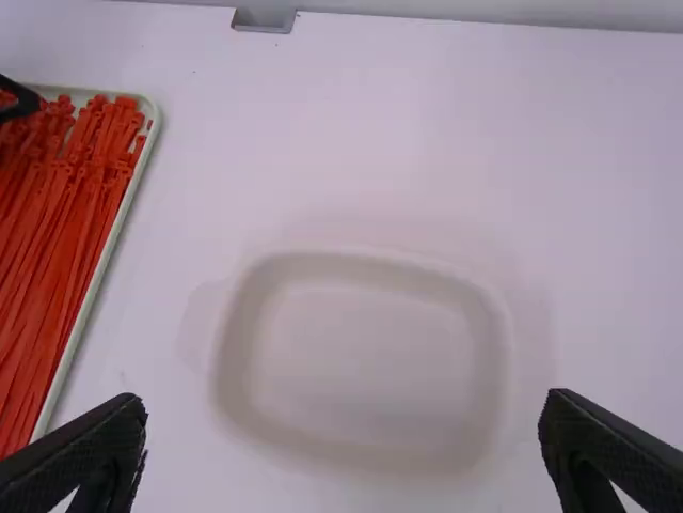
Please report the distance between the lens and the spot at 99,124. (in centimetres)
38.1 centimetres
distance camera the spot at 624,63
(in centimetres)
36.8 centimetres
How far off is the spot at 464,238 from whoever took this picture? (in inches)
12.8 inches
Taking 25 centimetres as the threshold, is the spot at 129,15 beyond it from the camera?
Yep
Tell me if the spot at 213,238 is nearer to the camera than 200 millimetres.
Nope
